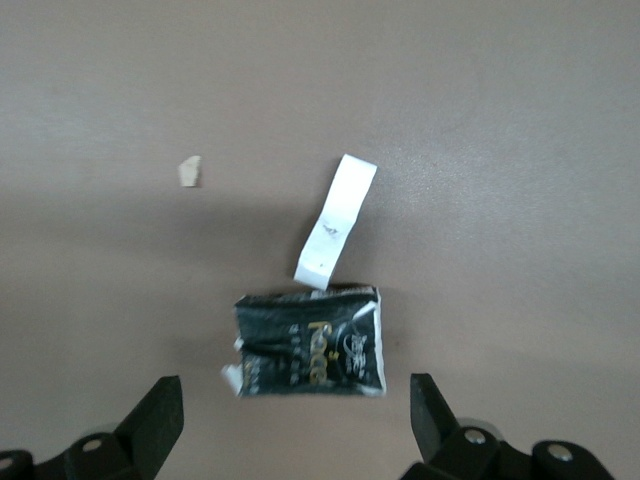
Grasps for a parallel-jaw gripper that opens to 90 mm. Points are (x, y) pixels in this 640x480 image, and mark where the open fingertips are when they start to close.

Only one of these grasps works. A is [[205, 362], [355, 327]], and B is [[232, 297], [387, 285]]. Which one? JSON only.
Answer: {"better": "B", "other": "finger_hits_object"}

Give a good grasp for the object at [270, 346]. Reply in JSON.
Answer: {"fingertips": [[233, 313], [389, 302]]}

